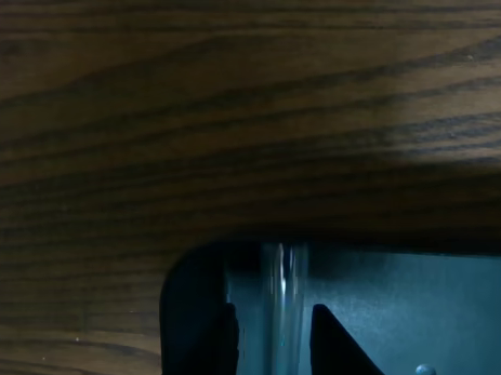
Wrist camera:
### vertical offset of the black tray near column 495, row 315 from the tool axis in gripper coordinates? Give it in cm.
Move the gripper 2.6 centimetres down.

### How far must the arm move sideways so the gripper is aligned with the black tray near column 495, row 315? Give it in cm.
For the black tray near column 495, row 315: 8.5 centimetres right.

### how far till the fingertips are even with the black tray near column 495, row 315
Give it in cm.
Something like 3.1 centimetres.

